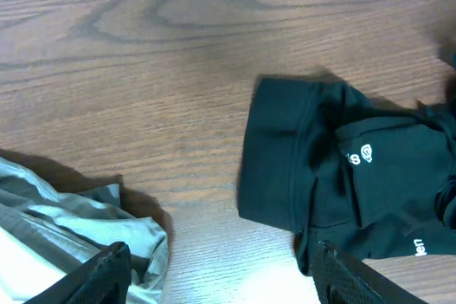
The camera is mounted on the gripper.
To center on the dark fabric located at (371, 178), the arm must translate right.
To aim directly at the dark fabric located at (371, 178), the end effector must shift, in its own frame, down.
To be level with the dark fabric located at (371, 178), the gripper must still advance 162 millimeters.
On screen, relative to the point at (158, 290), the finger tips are higher.
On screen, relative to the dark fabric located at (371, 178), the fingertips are lower.
